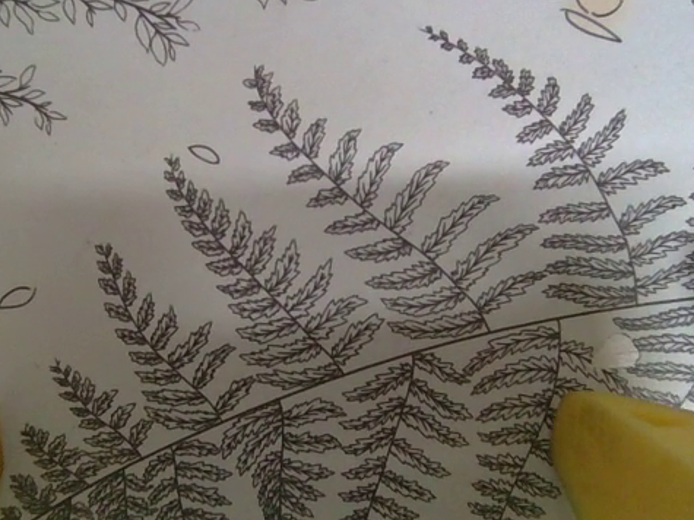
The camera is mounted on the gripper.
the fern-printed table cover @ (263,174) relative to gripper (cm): 0.2 left, 3.7 up and 1.6 forward
